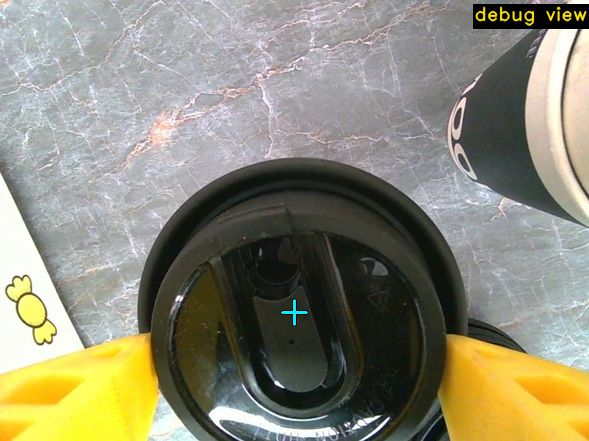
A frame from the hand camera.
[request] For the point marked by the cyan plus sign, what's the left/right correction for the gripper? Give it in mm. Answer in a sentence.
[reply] To line the gripper up with the point marked by the cyan plus sign, it needs to move 1 mm left.
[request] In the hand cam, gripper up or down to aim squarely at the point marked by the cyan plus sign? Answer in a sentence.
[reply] For the fingers to point right at the point marked by the cyan plus sign, the wrist-cam view says move up.
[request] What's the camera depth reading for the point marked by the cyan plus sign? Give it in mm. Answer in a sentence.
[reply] The depth at the point marked by the cyan plus sign is 82 mm.
